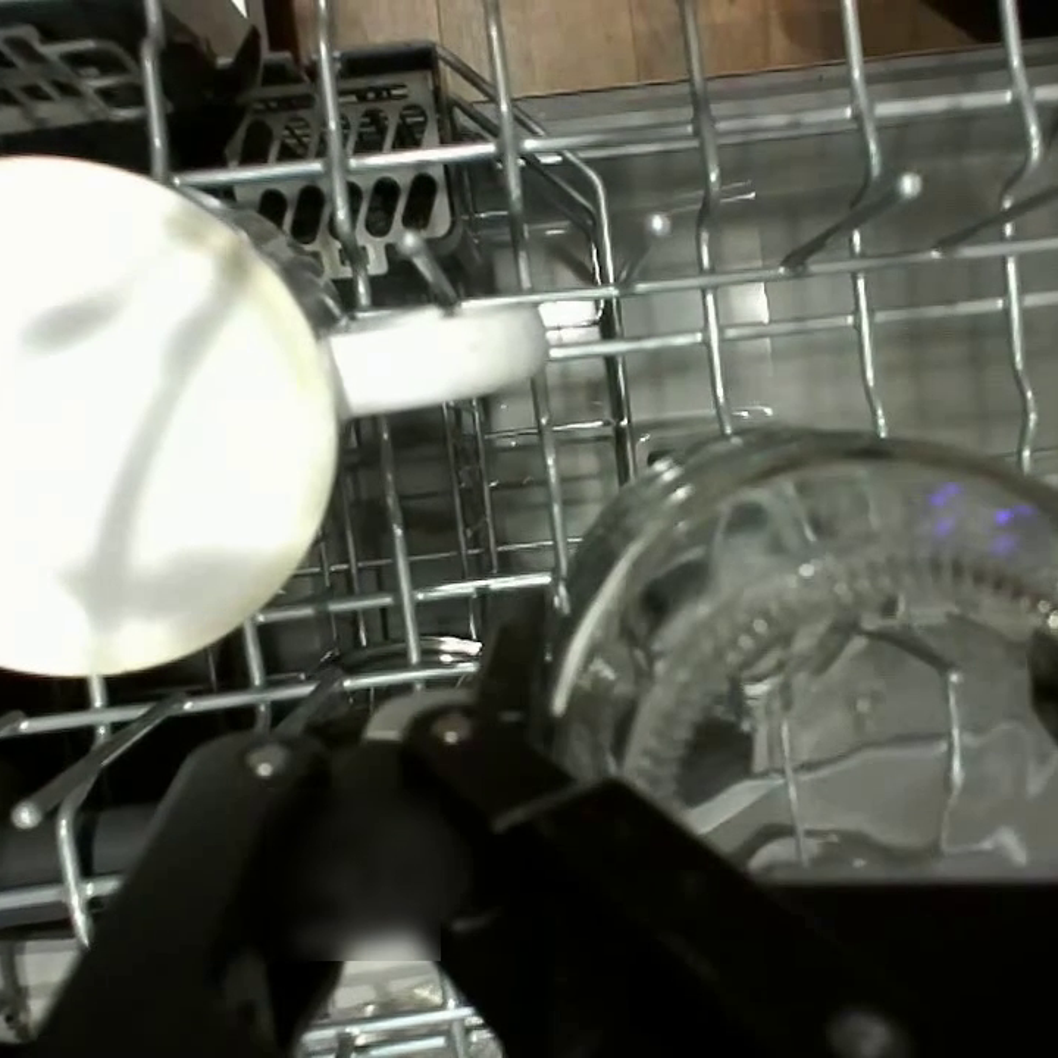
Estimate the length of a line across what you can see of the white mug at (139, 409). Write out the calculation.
True span: about 7.9 cm
Edge pixels: (50, 675), (207, 207)
Span in the image = sqrt((207 - 50)^2 + (675 - 207)^2) = 494 px
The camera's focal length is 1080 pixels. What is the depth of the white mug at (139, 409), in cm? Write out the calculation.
Depth = focal length * true span / span in the image = 1080 * 7.9 / 494 = 17.3 cm
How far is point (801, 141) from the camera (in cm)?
65.9
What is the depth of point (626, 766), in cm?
13.5
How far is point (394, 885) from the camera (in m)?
0.114
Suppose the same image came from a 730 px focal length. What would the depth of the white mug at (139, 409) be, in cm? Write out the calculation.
Depth = focal length * true span / span in the image = 730 * 7.9 / 494 = 11.7 cm
